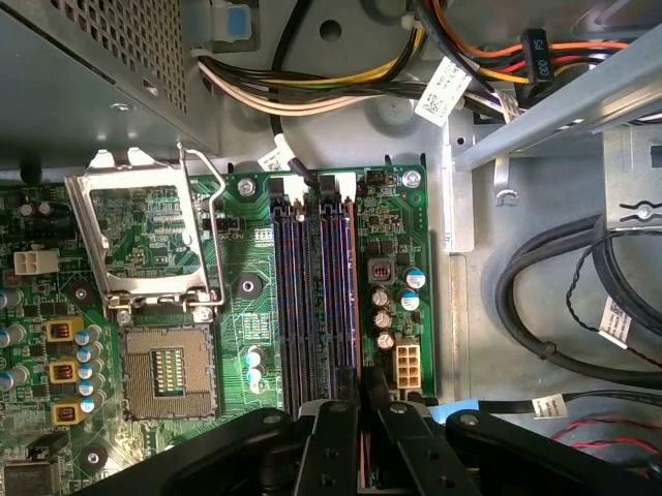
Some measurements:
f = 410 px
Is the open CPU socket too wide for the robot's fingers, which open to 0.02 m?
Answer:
yes
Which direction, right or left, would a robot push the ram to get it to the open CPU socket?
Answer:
left
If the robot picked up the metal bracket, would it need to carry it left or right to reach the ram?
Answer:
left
